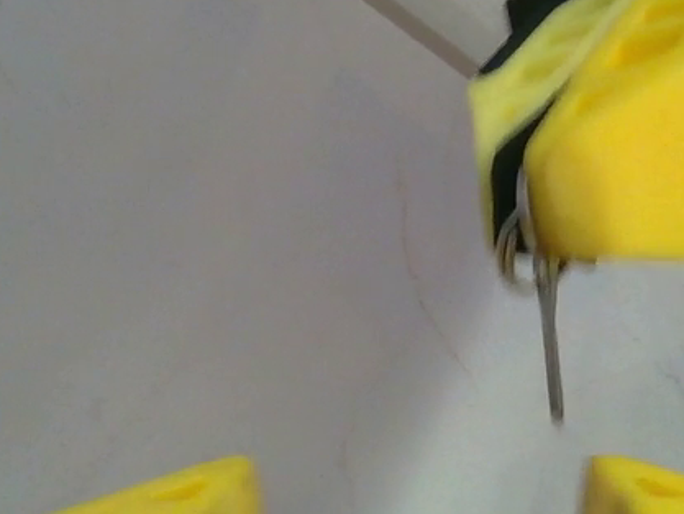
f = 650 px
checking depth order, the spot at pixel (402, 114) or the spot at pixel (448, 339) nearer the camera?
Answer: The spot at pixel (448, 339)
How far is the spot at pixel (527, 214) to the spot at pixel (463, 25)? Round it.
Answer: Around 24 in
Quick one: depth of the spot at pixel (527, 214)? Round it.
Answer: Around 3 in
